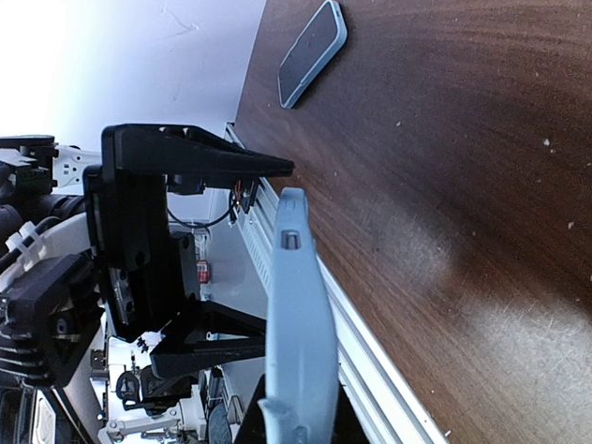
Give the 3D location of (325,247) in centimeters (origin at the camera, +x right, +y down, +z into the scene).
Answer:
(3.0, 2.6, 32.0)

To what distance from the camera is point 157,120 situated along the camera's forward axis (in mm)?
674

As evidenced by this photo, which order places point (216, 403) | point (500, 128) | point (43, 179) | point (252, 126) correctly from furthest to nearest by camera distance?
point (216, 403) → point (252, 126) → point (43, 179) → point (500, 128)

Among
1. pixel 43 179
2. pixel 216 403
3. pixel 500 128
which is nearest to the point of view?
pixel 500 128

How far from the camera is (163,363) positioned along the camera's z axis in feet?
0.49

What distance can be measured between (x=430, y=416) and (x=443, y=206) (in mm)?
146

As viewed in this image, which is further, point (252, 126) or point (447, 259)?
point (252, 126)

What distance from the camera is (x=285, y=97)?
403 millimetres

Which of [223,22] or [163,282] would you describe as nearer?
[163,282]

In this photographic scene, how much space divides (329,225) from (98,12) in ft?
2.20

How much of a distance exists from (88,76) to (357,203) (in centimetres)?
67.4

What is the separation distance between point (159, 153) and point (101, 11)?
66.6 centimetres

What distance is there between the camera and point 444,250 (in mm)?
189

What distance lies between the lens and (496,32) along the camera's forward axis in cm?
14.5

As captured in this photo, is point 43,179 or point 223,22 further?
point 223,22

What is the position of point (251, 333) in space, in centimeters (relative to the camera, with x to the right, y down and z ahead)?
(-2.6, 6.6, 17.9)

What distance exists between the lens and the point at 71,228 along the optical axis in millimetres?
146

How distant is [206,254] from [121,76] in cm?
52.4

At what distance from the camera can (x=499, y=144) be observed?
0.501ft

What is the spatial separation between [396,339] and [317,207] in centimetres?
16.7

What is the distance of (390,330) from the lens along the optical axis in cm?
22.9

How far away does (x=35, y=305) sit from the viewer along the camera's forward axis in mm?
77

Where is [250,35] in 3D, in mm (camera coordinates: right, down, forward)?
(-102, -416, 621)
